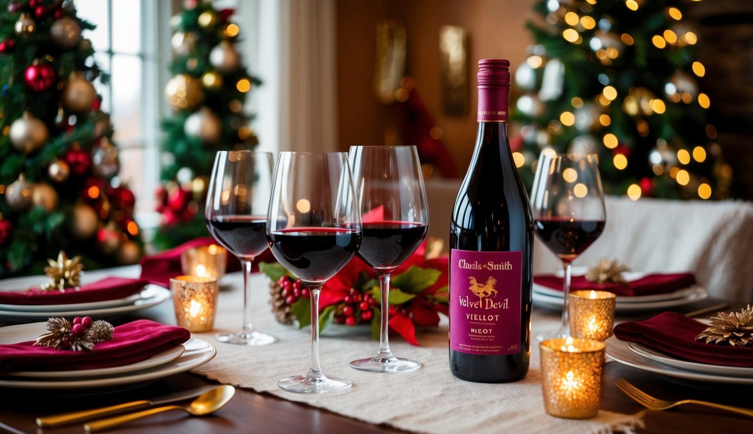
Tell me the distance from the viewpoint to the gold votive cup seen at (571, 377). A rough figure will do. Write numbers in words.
Ninety-seven centimetres

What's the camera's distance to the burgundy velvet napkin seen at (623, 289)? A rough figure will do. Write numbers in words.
One hundred forty-one centimetres

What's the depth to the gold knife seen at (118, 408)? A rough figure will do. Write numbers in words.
Ninety-six centimetres

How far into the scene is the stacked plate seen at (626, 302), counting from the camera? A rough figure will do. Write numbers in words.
One hundred thirty-nine centimetres

